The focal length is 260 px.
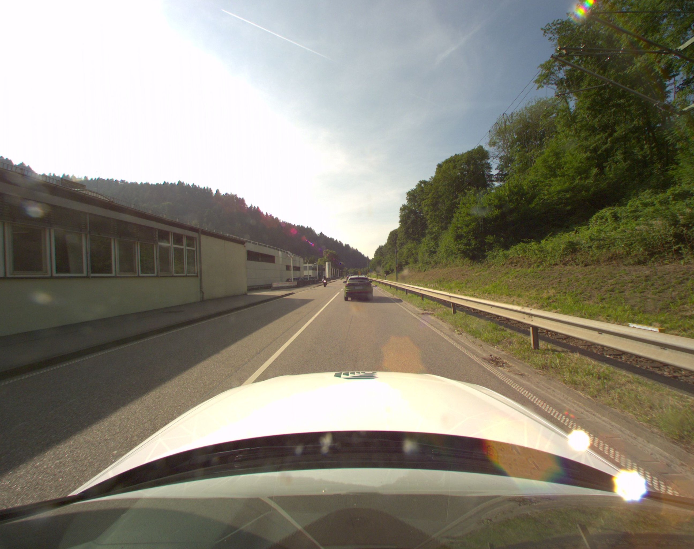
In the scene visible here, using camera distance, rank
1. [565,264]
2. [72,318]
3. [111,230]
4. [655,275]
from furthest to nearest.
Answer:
[565,264]
[655,275]
[111,230]
[72,318]

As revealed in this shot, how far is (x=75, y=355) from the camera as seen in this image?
5078 millimetres

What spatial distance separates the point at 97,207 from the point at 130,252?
189cm

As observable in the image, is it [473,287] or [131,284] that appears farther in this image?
[473,287]

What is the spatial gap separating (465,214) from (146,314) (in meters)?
29.9

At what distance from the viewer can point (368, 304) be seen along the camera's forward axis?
45.0 ft

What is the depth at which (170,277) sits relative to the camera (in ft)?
40.9

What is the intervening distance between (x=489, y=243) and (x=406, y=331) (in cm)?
2553

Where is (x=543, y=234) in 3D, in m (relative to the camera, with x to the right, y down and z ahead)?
(19.76, -3.86, 26.79)

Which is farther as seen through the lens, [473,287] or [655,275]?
[473,287]

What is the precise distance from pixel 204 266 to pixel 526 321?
16.1m

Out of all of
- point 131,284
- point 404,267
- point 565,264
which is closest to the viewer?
point 131,284

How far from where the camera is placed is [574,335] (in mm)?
3601

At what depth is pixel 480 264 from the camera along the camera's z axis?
99.7 ft

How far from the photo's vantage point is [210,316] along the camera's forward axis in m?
9.80

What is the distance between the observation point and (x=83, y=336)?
6554 mm

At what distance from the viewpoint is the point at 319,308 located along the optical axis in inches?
494

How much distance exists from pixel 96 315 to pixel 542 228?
34509 mm

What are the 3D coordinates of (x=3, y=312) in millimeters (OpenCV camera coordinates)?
(-8888, 997, 6624)

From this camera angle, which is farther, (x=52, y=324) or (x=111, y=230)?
(x=111, y=230)

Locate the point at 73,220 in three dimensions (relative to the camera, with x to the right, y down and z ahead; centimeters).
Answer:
(-893, -166, 834)

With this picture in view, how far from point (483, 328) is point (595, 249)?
15.4 m

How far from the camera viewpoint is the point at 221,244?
17484 mm
